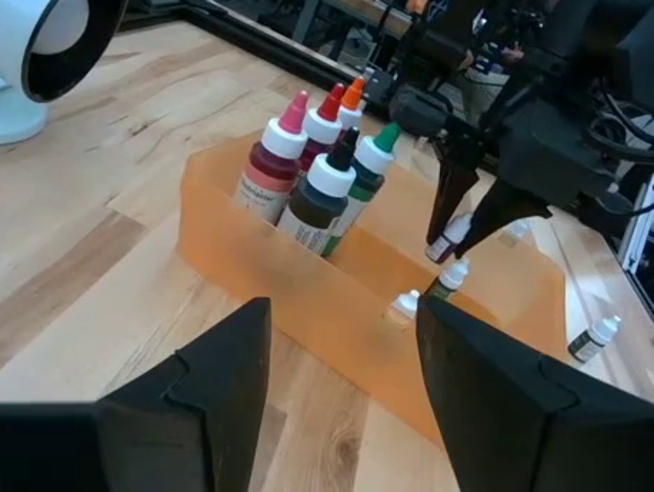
<question>How far does the hand need to go straight ahead to be even with the small bottle at pixel <596, 336>, in cm?</question>
<answer>Looks like 25.5 centimeters.</answer>
<question>Gripper needs to face the small bottle at pixel <596, 336>. What's the shift across and up/down, in cm?</question>
<answer>Move 24.4 centimeters right and 16.3 centimeters down.</answer>
